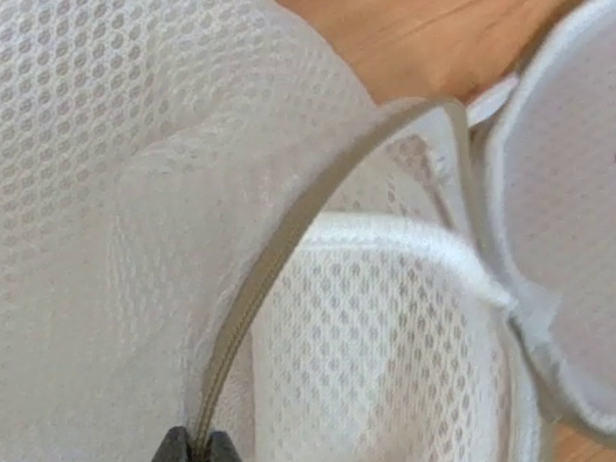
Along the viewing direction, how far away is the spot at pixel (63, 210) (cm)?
About 23.0 cm from the camera.
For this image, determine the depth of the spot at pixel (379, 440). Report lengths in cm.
The depth is 22.3 cm.
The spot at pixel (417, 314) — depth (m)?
About 0.225 m.
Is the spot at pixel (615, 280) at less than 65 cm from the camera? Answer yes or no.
yes
